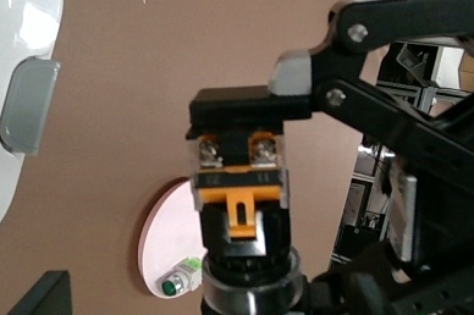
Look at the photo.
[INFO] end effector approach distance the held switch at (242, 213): 1 centimetre
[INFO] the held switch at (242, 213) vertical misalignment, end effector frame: 3 centimetres up
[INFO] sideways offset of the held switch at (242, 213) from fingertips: 1 centimetre right
